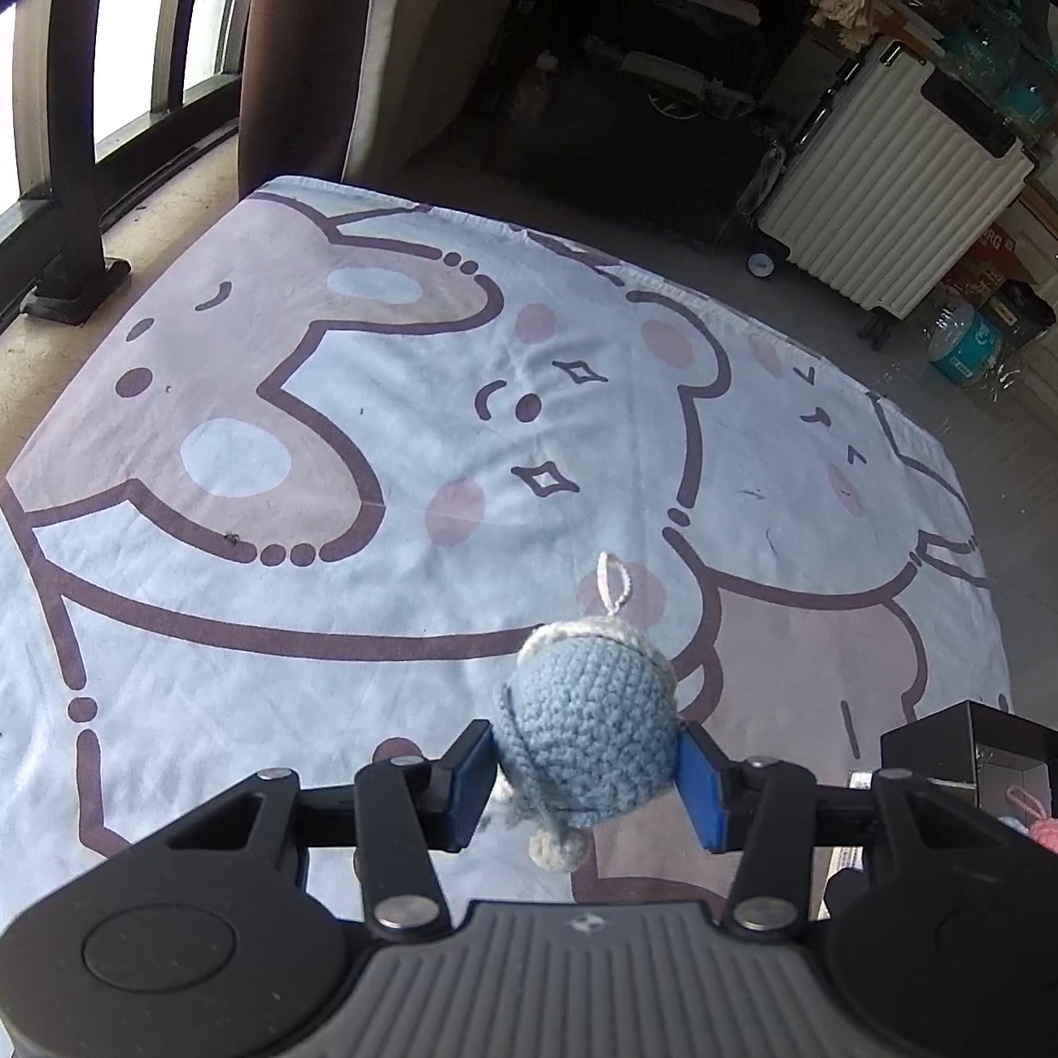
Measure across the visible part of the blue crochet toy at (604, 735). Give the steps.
Actual size ≈ 4.8 cm
Edges: (516, 658), (665, 789)
Size in the image = √((665 - 516)² + (789 - 658)²) = 198 px
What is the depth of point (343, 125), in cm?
35.7
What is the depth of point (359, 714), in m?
0.235
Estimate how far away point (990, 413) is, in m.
1.174
